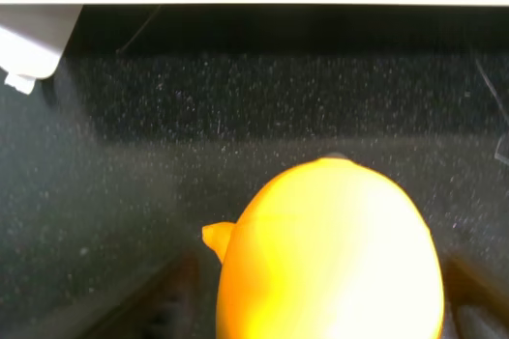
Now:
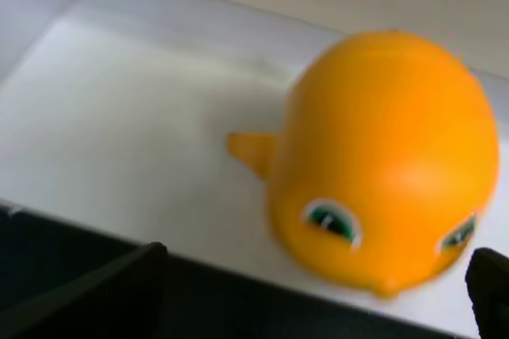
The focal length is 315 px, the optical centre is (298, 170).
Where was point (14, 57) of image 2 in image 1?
out of view
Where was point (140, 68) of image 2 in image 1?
out of view
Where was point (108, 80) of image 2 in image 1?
out of view
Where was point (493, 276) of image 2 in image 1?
on the gripper
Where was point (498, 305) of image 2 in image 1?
on the gripper
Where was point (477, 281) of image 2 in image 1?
on the gripper
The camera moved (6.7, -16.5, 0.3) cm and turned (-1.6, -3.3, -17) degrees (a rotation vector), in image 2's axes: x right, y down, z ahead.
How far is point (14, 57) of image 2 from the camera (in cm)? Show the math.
In image 1: out of view, so can't triangulate
Estimated depth: about 21.9 cm
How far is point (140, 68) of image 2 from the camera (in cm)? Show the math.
In image 1: out of view, so can't triangulate
Estimated depth: about 22.5 cm
